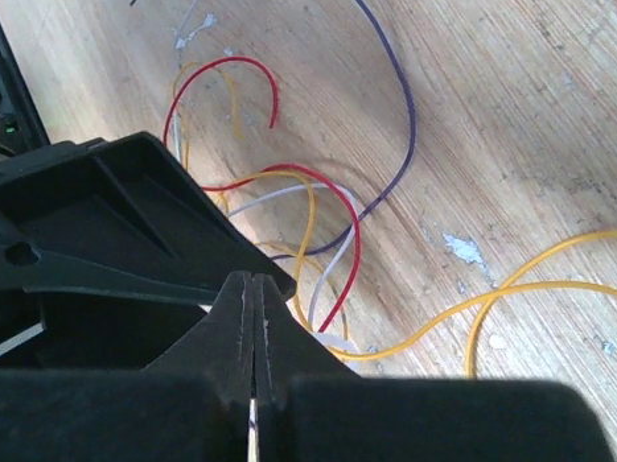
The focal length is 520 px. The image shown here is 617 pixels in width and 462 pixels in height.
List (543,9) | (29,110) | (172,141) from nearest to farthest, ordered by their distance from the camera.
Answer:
(543,9)
(172,141)
(29,110)

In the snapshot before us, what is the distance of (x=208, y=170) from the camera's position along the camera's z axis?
11.53 inches

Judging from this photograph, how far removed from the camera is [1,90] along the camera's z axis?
47.1cm

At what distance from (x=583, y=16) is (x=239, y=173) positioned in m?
0.168

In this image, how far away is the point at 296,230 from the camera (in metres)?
0.252

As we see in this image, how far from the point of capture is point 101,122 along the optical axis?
37.2 cm

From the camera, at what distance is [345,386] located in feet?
0.112

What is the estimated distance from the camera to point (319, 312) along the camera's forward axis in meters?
0.248

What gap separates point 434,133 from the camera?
0.199 m

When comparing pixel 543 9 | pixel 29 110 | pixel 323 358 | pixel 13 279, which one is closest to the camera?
pixel 323 358

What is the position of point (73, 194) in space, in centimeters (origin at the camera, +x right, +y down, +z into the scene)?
(-7.8, -1.2, 16.7)

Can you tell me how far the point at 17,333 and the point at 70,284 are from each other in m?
0.050

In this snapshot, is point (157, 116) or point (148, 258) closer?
point (148, 258)

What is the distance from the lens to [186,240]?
0.167 metres

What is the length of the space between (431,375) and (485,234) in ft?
0.204

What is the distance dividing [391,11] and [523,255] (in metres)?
0.105

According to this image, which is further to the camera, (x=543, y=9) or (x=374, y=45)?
(x=374, y=45)

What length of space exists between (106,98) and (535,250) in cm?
30.6

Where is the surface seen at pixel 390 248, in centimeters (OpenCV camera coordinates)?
(3.3, 0.7, 21.8)

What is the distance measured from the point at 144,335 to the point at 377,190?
11.0 centimetres

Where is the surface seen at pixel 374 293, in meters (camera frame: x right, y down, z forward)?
(0.028, 0.027, 0.226)

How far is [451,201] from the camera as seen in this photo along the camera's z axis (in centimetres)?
19.8

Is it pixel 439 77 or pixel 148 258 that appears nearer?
pixel 148 258
